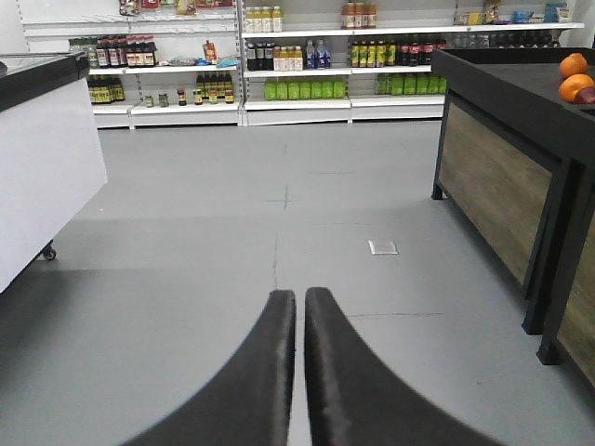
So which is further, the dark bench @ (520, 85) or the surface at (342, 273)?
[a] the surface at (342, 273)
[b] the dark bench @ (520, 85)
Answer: [a]
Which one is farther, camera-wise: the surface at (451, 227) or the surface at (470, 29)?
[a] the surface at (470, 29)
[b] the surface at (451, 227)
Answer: [a]
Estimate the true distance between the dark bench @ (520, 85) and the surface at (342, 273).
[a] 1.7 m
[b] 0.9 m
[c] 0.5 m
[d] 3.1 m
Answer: [b]
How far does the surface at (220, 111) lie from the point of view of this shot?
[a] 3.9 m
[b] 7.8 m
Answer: [a]
